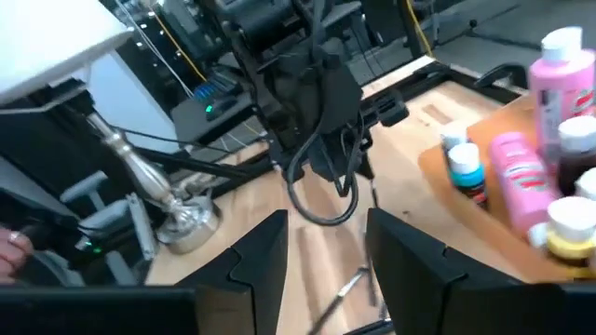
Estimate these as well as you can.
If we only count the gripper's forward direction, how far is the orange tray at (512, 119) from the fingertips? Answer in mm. roughly 299mm
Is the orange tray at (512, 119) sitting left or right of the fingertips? right
